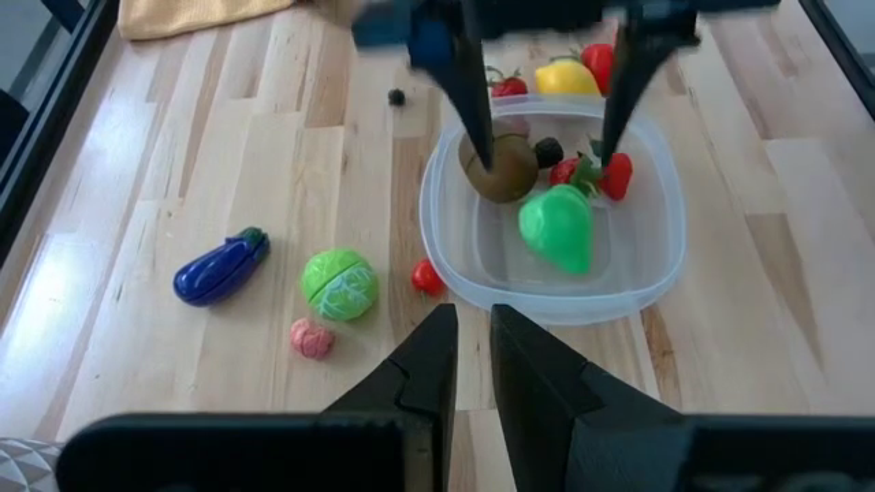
Moving the purple eggplant the greatest distance sideways to touch a side border, which border, right or left, would it touch?
Right
If the purple eggplant were mistakenly moved to exactly where the tupperware is, would it shift to the left or right?
Right
